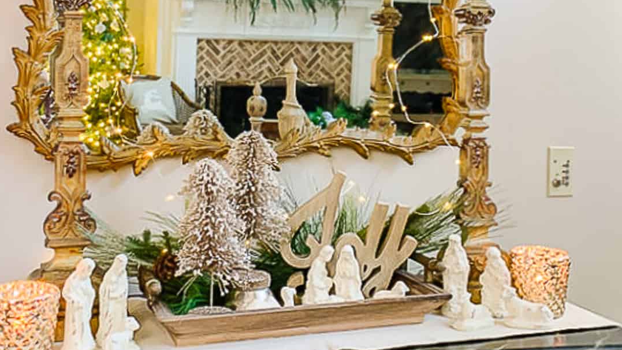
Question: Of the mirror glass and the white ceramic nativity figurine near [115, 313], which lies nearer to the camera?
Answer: the white ceramic nativity figurine

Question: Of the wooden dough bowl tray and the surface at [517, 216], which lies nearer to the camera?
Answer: the wooden dough bowl tray

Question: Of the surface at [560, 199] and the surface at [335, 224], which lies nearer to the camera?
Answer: the surface at [335, 224]

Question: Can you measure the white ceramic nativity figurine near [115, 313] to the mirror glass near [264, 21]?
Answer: about 62 cm

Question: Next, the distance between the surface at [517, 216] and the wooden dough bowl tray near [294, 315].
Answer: about 72 cm

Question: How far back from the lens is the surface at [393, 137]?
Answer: about 214 cm

